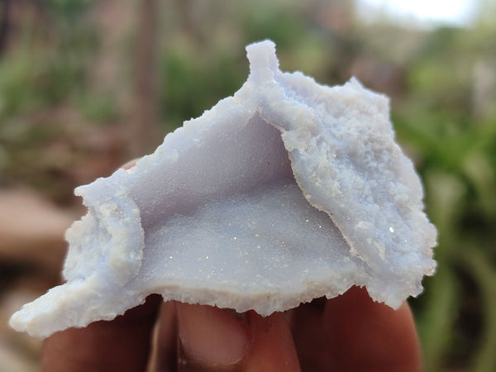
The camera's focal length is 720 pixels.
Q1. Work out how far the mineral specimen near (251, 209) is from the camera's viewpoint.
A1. 4.5 in

